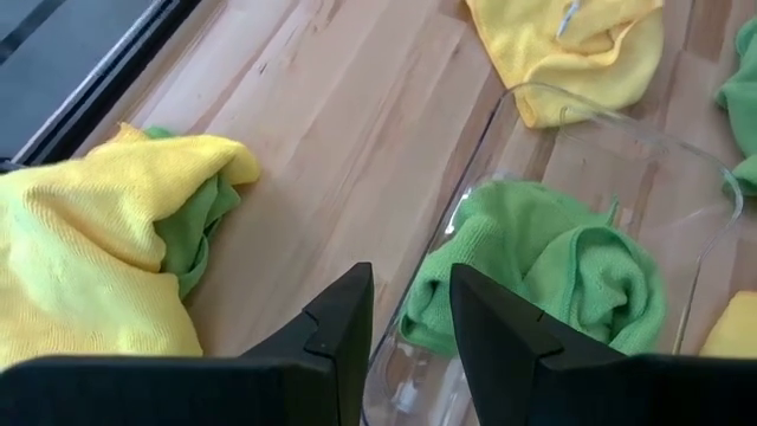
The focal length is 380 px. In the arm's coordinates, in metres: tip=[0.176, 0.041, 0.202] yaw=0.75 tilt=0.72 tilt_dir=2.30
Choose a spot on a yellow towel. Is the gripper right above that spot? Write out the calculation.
Yellow towel: at (90, 302)
Going straight down, the gripper lands at: (391, 336)
Error right in the picture ~ -0.198 m
Error up in the picture ~ 0.016 m
Picture right, in the arm's axes = (cos(yaw), sin(yaw)) = (cos(0.75), sin(0.75)) = (0.732, 0.682)
Picture up, in the arm's axes = (-sin(yaw), cos(yaw)) = (-0.682, 0.732)
Move = error right * picture right + error up * picture up = -0.198 * (0.732, 0.682) + 0.016 * (-0.682, 0.732) = (-0.156, -0.123) m
New position = tip + move = (0.176, 0.041) + (-0.156, -0.123) = (0.020, -0.082) m
Distance to move = sqrt((-0.156)**2 + (-0.123)**2) = 0.199 m
Lined up (within 0.02 m)? 0.199 >= 0.02, so no
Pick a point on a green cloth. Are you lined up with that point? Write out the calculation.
Green cloth: at (545, 246)
Going straight down, the gripper lands at: (391, 336)
Error right in the picture ~ 0.106 m
Error up in the picture ~ 0.055 m
Picture right, in the arm's axes = (cos(yaw), sin(yaw)) = (cos(0.75), sin(0.75)) = (0.732, 0.682)
Picture up, in the arm's axes = (-sin(yaw), cos(yaw)) = (-0.682, 0.732)
Move = error right * picture right + error up * picture up = 0.106 * (0.732, 0.682) + 0.055 * (-0.682, 0.732) = (0.040, 0.113) m
New position = tip + move = (0.176, 0.041) + (0.040, 0.113) = (0.216, 0.154) m
Distance to move = sqrt(0.040**2 + 0.113**2) = 0.120 m
Lined up (within 0.02 m)? 0.120 >= 0.02, so no
